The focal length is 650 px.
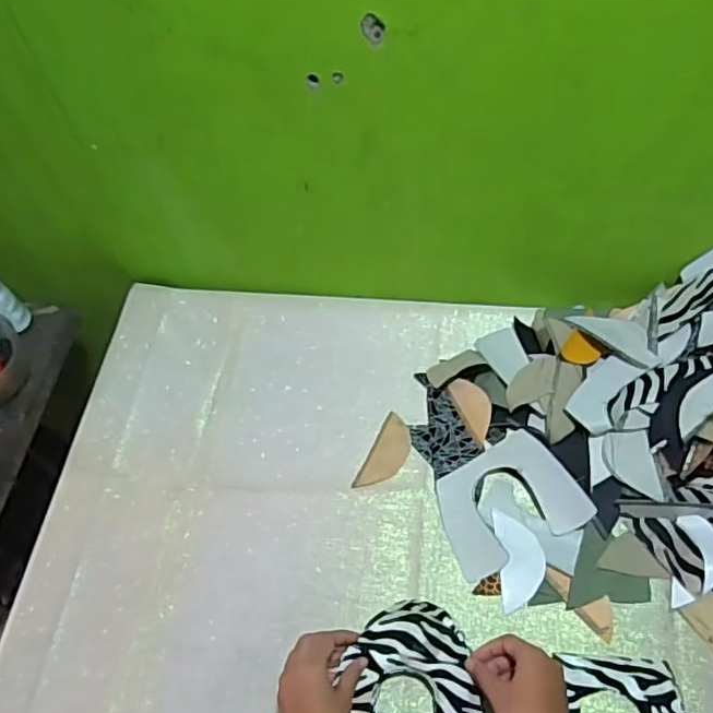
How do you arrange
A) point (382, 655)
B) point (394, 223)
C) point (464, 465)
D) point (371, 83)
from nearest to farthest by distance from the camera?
point (382, 655)
point (371, 83)
point (464, 465)
point (394, 223)

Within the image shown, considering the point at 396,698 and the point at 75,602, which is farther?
the point at 75,602

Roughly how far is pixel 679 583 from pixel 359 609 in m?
0.33

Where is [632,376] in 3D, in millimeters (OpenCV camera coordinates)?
(304, 25, 700)

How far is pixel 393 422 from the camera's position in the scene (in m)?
0.77

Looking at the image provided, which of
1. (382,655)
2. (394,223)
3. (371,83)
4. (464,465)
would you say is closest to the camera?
(382,655)

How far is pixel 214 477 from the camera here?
2.512 feet

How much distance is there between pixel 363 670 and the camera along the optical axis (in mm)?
572

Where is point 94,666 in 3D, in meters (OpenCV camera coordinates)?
(-0.266, 0.318, 0.642)

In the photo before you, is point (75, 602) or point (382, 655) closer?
point (382, 655)

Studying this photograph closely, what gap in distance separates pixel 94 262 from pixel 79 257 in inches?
0.86

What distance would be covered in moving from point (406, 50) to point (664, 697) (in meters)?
0.64

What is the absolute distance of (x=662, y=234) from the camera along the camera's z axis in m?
0.73

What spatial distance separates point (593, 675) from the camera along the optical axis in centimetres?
57.4

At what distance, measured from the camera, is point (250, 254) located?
86.6 centimetres

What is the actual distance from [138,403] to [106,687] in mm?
333

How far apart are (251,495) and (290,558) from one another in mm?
94

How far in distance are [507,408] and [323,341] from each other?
256mm

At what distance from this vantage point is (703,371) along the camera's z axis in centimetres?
66.4

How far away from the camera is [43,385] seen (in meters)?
0.88

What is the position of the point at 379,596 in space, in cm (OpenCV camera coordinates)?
(2.5, 25.4, 65.3)

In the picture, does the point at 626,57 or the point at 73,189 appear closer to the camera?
the point at 626,57

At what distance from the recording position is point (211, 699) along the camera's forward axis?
0.61m
